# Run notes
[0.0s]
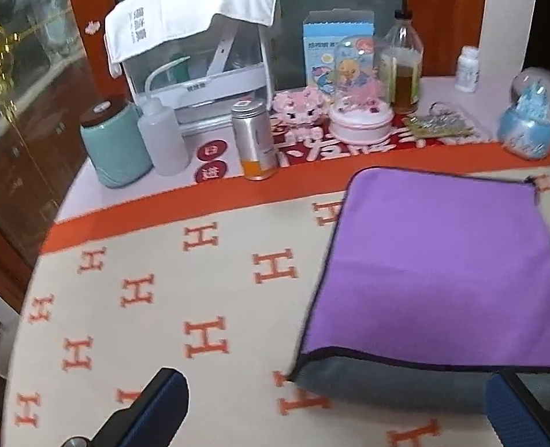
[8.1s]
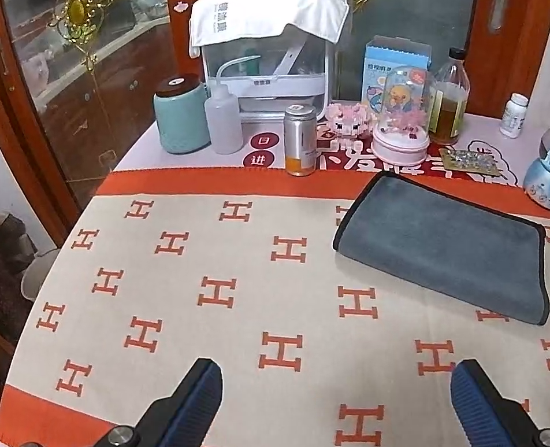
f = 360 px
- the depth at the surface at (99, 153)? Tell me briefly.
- Estimated at 1146 millimetres.
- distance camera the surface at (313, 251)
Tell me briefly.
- I'd estimate 475 millimetres.
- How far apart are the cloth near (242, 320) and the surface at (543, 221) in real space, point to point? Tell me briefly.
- About 516 millimetres, straight-line.
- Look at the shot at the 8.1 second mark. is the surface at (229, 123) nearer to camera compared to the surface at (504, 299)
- no
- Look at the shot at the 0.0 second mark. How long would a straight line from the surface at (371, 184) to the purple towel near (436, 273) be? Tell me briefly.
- Somewhere around 164 millimetres.
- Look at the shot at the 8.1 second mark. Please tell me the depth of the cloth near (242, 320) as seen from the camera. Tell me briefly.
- 410 millimetres from the camera.
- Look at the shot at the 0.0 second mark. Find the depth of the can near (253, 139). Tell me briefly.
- Depth: 483 millimetres.
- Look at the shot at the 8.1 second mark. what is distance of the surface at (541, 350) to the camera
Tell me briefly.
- Looks like 326 millimetres.
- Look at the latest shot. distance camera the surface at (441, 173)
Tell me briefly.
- Roughly 585 millimetres from the viewpoint.
